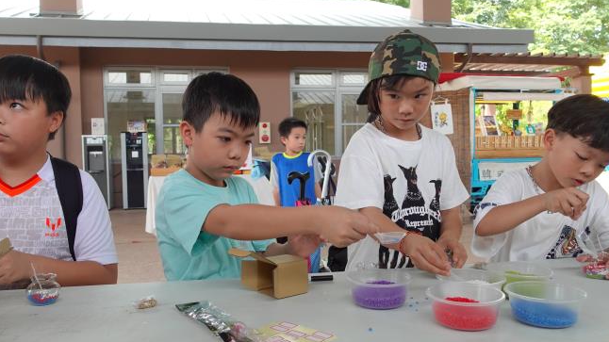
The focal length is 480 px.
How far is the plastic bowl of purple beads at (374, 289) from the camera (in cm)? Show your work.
Edge pixels: (348, 279), (409, 279)
Real span ≈ 15.3 cm
Apparent span = 409 - 348 = 61 px
Distance from the camera = focal length * real span / apparent span = 480 * 15.3 / 61 = 120.4 cm
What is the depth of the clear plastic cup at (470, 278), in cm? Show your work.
Edge pixels: (436, 276), (505, 280)
Real span ≈ 19.8 cm
Apparent span = sqrt((505 - 436)^2 + (280 - 276)^2) = 69 px
Distance from the camera = focal length * real span / apparent span = 480 * 19.8 / 69 = 137.7 cm
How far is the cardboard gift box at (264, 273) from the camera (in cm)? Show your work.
Edge pixels: (229, 252), (307, 262)
Real span ≈ 21.8 cm
Apparent span = sqrt((307 - 229)^2 + (262 - 252)^2) = 79 px
Distance from the camera = focal length * real span / apparent span = 480 * 21.8 / 79 = 132.5 cm
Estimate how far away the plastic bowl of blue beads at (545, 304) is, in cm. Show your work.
Edge pixels: (505, 294), (586, 294)
Real span ≈ 18.1 cm
Apparent span = 586 - 505 = 81 px
Distance from the camera = focal length * real span / apparent span = 480 * 18.1 / 81 = 107.3 cm
